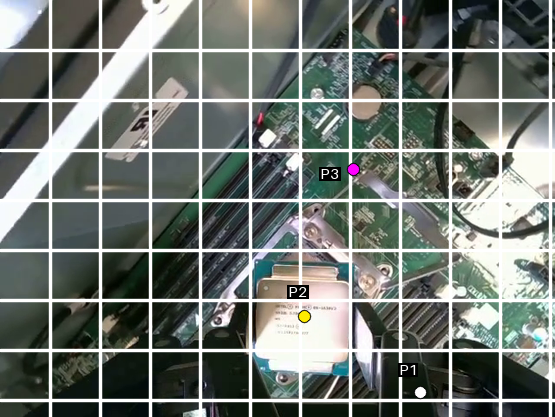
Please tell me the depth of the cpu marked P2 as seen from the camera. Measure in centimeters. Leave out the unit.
14
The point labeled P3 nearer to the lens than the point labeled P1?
No.
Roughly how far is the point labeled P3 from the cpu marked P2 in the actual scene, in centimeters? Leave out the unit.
10
